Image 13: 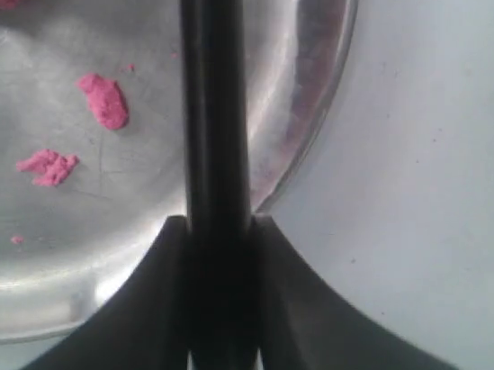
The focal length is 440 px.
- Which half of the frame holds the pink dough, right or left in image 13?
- Left.
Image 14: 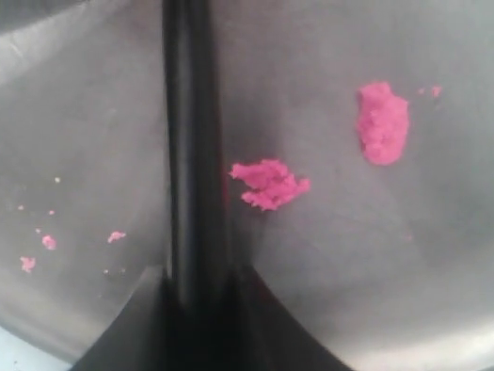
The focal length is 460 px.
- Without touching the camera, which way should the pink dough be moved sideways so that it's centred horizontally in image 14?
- Left.
